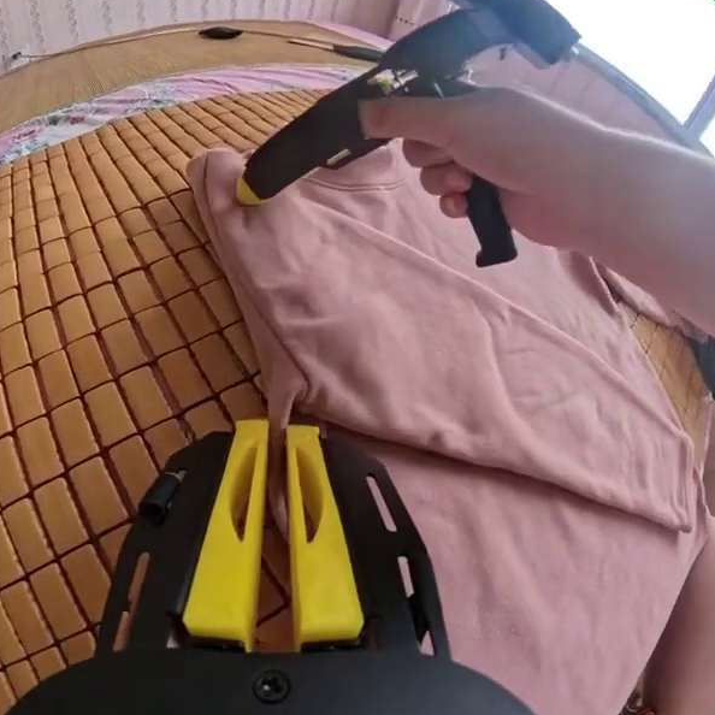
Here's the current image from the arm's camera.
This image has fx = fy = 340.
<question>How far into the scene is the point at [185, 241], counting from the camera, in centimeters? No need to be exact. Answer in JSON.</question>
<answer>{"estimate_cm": 21}</answer>
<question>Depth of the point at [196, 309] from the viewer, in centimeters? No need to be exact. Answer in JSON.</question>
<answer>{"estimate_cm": 18}</answer>
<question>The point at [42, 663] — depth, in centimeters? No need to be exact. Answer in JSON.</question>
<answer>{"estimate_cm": 6}</answer>
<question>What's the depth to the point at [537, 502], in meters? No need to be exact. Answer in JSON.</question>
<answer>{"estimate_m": 0.20}</answer>
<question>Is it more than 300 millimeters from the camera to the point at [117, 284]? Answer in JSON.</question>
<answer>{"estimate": false}</answer>
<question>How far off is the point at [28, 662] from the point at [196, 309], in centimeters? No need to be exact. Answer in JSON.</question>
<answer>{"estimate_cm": 21}</answer>
